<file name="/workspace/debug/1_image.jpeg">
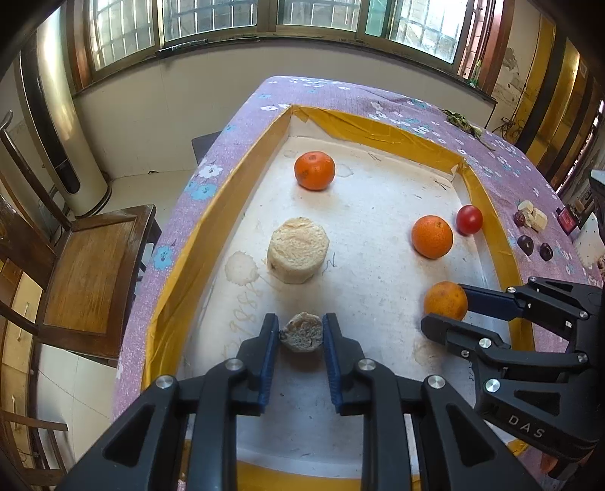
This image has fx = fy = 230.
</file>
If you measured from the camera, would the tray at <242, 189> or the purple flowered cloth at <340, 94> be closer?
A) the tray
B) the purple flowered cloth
A
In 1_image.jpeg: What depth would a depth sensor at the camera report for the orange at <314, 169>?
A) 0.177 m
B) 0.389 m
A
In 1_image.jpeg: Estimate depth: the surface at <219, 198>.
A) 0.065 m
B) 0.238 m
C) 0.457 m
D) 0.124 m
D
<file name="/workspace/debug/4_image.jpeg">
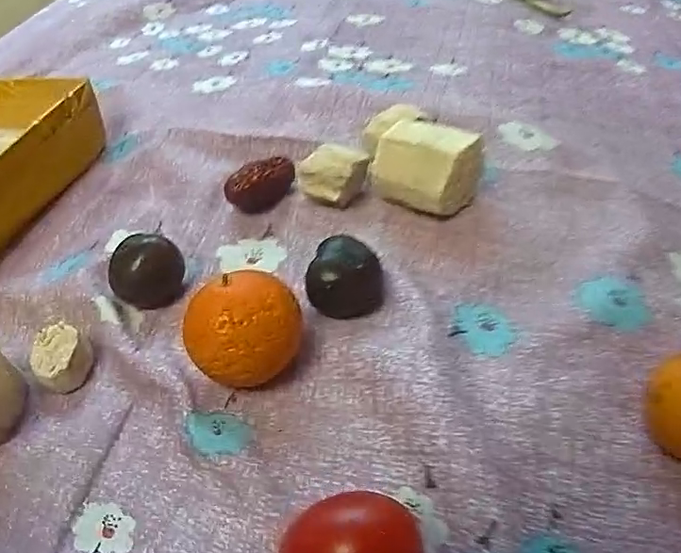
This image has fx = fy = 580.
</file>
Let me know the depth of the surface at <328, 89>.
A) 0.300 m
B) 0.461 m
A
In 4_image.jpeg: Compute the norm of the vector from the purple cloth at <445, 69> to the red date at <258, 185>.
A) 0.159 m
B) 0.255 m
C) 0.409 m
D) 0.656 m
A
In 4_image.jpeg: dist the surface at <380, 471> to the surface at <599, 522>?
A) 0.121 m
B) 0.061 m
B
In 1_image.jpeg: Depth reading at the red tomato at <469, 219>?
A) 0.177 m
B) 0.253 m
A
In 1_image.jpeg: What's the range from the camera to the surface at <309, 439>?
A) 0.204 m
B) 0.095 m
B
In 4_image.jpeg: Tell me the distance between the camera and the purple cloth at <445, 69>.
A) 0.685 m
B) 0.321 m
B
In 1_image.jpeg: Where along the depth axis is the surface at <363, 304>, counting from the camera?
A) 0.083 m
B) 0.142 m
B
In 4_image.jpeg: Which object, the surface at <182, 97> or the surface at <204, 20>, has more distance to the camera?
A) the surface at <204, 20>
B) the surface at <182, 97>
A
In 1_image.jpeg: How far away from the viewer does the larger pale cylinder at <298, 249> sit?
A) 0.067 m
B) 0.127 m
B
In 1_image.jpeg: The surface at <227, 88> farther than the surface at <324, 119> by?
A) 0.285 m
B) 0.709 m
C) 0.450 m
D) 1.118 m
B
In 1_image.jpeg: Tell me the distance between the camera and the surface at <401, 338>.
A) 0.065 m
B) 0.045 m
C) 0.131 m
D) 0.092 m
C
